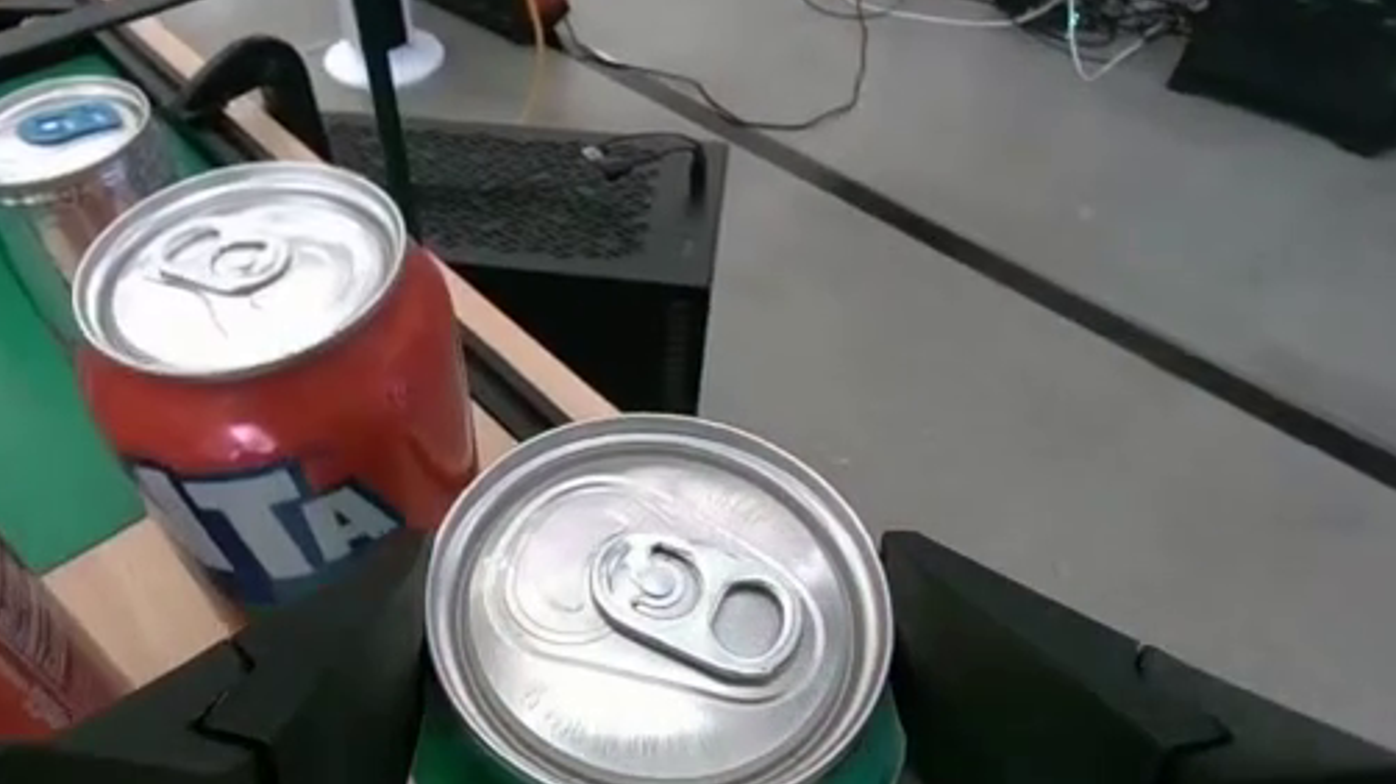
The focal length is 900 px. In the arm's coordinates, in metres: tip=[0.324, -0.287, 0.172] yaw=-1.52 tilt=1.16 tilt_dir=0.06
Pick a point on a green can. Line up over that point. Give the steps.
Green can: at (652, 640)
Where the gripper would land: (658, 570)
Gap right in the image: about -0.002 m
Gap up in the image: about -0.015 m
Image right, in the arm's axes = (cos(yaw), sin(yaw)) = (cos(-1.52), sin(-1.52)) = (0.051, -0.999)
Image up, in the arm's axes = (-sin(yaw), cos(yaw)) = (0.999, 0.051)
Move = gap right * image right + gap up * image up = -0.002 * (0.051, -0.999) + (-0.015) * (0.999, 0.051) = (-0.015, 0.001) m
Target = tip + move = (0.324, -0.287) + (-0.015, 0.001) = (0.309, -0.286) m
Distance to move = sqrt((-0.015)^2 + 0.001^2) = 0.015 m
Lined up to begin with (within 0.02 m)? 0.015 < 0.02, so yes
